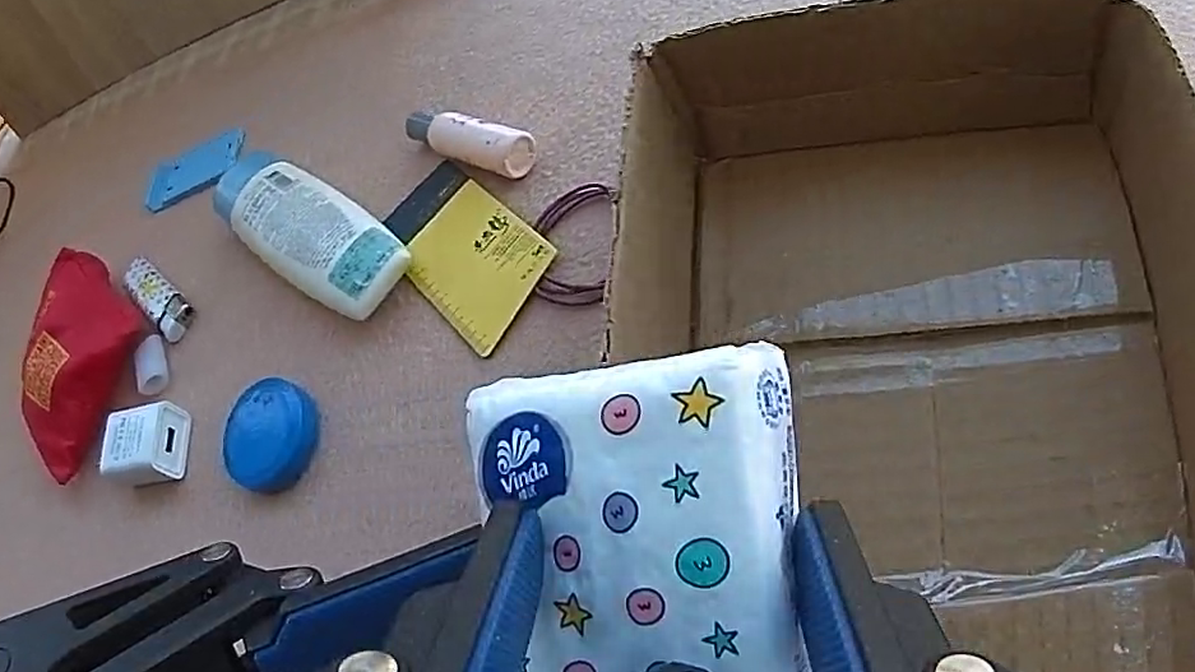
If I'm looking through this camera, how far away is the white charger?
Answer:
The white charger lies at roughly 30.6 cm from the camera.
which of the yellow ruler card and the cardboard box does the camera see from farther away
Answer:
Measured from the camera, the farther of the yellow ruler card and the cardboard box is the yellow ruler card.
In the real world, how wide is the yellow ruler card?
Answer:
The yellow ruler card is roughly 4.9 cm across.
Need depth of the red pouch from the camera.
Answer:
In camera coordinates, the red pouch has a depth of 33.9 cm.
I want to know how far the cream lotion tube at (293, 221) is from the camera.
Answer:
Measured from the camera, the cream lotion tube at (293, 221) is 32.7 cm away.
